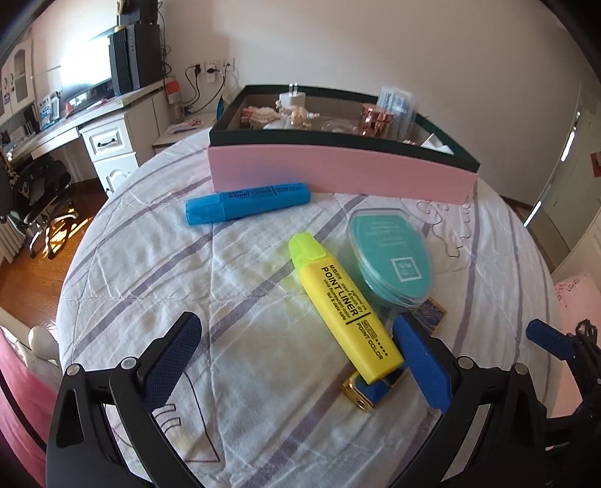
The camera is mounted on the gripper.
- the yellow highlighter at (355, 326) span across (centimetres): 2.4
- more distant: the blue marker at (226, 205) or the yellow highlighter at (355, 326): blue marker
